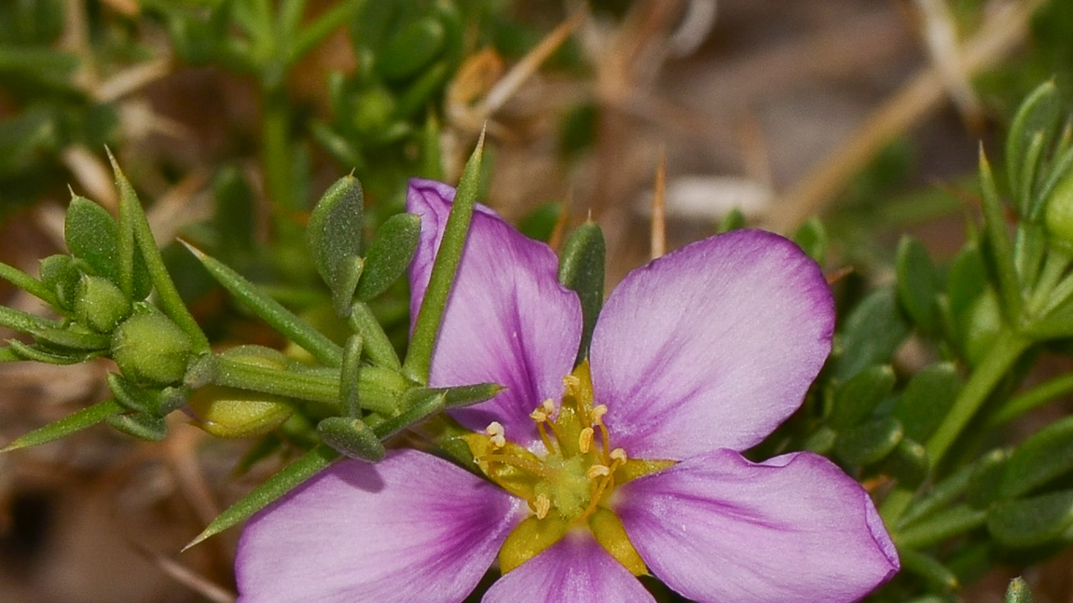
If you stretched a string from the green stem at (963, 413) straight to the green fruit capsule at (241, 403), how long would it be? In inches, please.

Approximately 1.1 inches.

